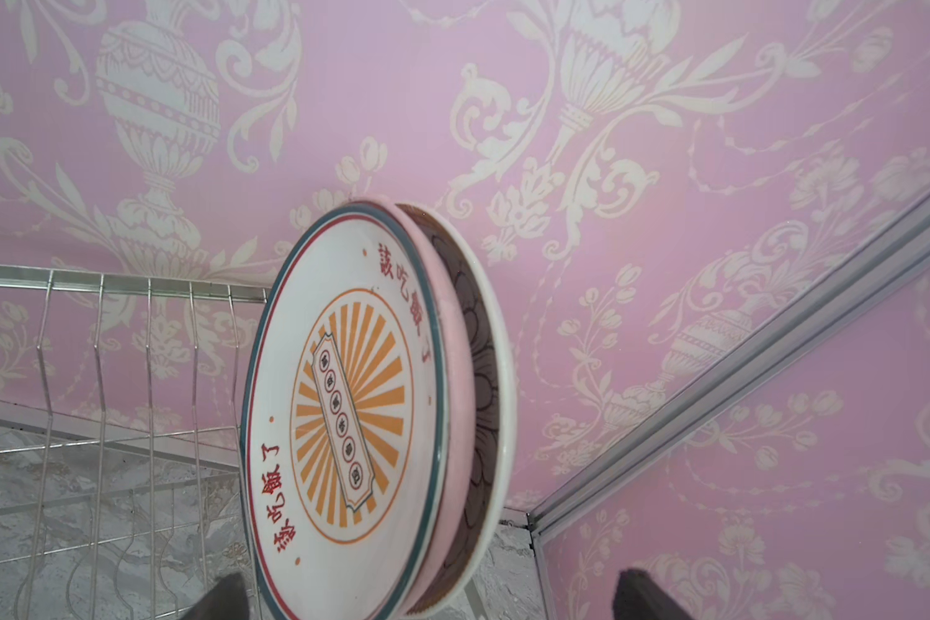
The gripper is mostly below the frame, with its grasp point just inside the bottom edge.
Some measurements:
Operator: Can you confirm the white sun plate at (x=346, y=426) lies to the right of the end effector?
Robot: nope
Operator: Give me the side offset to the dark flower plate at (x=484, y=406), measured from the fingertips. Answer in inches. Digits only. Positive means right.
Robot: +0.9
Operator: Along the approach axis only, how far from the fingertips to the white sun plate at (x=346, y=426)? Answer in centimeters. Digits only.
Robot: 12.2
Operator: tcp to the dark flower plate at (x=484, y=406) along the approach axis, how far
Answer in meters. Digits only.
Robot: 0.073
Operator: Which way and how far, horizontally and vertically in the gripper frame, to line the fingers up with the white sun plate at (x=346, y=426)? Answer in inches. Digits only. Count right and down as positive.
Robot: [-1.7, +1.7]
